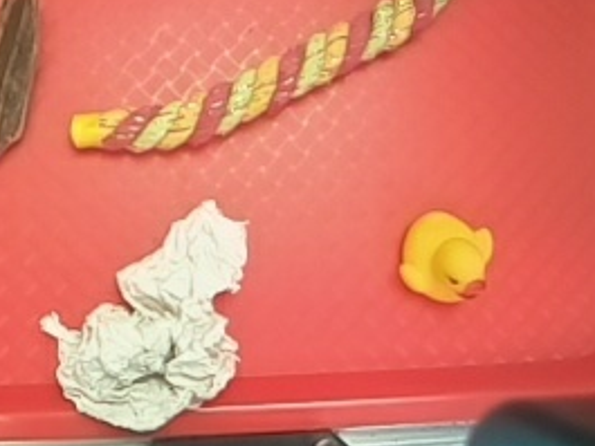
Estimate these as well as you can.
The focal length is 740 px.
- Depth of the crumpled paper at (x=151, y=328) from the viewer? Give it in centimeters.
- 26.4 centimeters
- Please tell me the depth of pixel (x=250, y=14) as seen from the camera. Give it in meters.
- 0.300 meters
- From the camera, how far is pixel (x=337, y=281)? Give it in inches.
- 11.8 inches
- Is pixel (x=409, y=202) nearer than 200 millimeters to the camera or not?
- no
